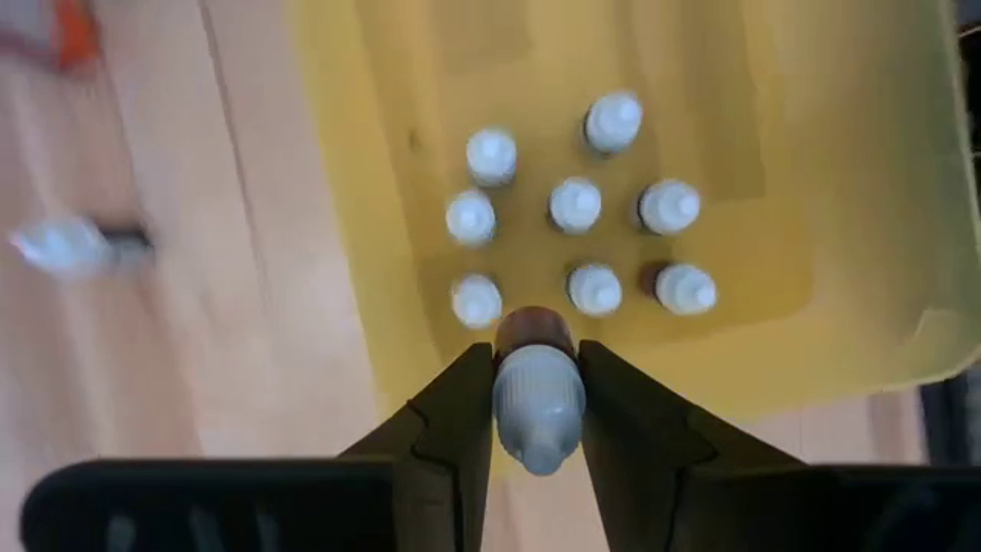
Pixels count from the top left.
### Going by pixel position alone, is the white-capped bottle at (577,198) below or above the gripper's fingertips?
above

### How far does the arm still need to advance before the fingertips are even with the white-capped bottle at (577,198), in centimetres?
7.3 centimetres

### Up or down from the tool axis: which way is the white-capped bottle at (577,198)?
up

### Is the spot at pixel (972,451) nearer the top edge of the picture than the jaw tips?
no

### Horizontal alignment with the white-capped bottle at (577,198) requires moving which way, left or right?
right

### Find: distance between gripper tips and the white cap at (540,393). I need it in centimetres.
2.6 centimetres

